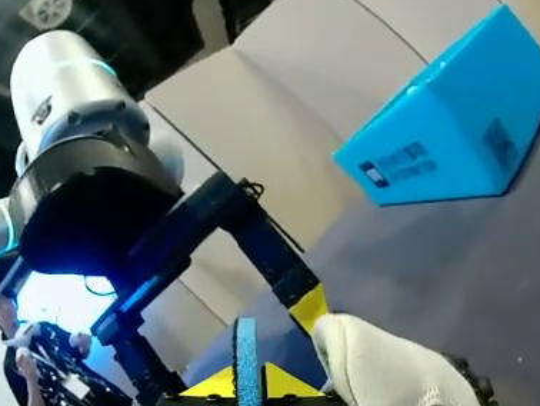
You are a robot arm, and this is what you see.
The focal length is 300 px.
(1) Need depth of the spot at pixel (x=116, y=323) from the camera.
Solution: 15.2 cm
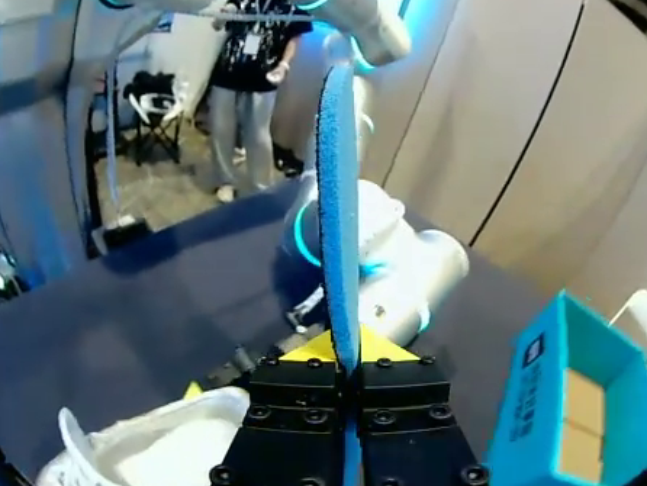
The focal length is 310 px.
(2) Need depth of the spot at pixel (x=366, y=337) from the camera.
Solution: 11.1 cm
